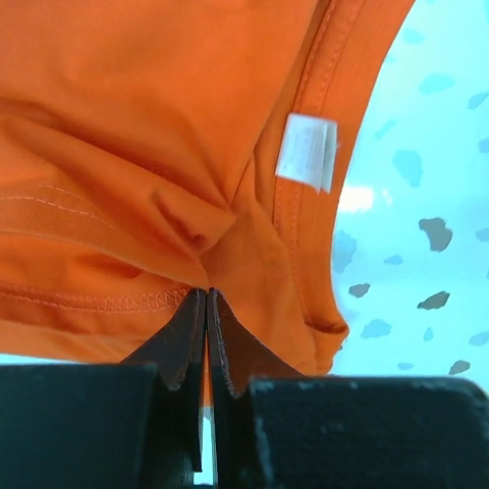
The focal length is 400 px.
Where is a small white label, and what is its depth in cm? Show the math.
Pixel: (306, 152)
Opposite edges: (303, 183), (316, 118)
Span in the image = √((316 - 303)² + (183 - 118)²) = 66 px
Actual span ≈ 2.6 cm
Depth = focal length × actual span / span in the image = 400 × 2.6 / 66 = 15.8 cm
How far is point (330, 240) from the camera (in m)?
0.185
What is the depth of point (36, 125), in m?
0.147
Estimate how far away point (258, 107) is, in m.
0.151
